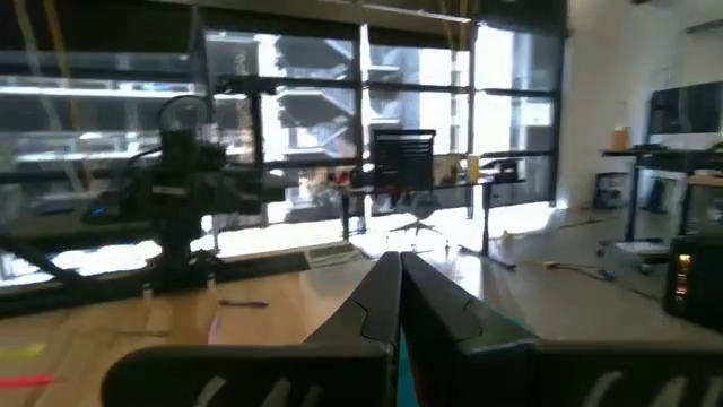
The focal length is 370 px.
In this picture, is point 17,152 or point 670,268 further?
point 17,152

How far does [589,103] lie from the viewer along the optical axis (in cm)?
485.9

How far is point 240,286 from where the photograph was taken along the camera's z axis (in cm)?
69.2

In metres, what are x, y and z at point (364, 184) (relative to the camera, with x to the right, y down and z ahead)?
(-0.030, -0.144, 2.673)

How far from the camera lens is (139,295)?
65.3 centimetres

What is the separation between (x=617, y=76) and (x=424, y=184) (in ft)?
12.86

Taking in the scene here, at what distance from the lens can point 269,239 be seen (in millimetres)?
3788

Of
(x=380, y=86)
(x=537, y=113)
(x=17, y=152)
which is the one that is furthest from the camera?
(x=537, y=113)

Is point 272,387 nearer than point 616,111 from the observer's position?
Yes

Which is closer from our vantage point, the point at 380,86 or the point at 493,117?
the point at 380,86

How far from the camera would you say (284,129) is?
12.107 ft

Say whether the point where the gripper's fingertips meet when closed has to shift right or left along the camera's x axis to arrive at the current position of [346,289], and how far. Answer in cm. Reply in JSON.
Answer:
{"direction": "left", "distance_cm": 4.9}

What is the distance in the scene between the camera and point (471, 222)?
404.0 centimetres

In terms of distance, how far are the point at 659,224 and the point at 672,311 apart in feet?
6.95

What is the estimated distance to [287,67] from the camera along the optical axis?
140.70 inches

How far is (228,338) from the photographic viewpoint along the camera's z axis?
1.675 ft

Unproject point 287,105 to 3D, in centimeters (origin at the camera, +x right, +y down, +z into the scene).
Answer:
(-80.9, -98.9, 366.2)

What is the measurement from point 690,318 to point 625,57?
389.3 cm

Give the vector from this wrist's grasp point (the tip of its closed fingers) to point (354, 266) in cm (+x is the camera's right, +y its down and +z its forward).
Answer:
(-3.5, 8.8, 52.6)

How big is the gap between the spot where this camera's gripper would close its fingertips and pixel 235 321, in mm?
526

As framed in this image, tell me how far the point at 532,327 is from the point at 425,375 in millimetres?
2402

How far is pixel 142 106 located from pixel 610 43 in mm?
5584

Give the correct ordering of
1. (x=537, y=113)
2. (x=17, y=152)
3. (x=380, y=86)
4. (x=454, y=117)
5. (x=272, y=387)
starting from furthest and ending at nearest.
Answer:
(x=537, y=113), (x=454, y=117), (x=380, y=86), (x=17, y=152), (x=272, y=387)

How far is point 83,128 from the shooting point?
9.526 feet

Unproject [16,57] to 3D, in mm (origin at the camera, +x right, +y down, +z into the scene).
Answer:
(-2604, -1090, 2691)

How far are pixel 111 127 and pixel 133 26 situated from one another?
2.733ft

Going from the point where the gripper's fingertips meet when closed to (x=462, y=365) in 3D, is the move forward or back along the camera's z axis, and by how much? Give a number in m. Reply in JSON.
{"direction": "back", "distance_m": 0.053}
